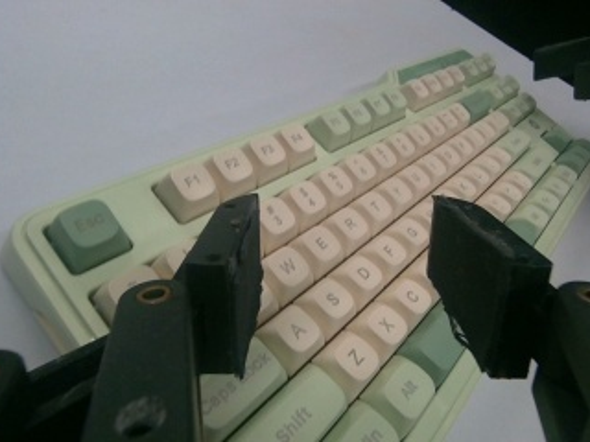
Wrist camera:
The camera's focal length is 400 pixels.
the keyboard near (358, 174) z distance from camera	7.2 inches.
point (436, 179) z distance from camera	8.2 inches.
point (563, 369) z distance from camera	2.5 inches.
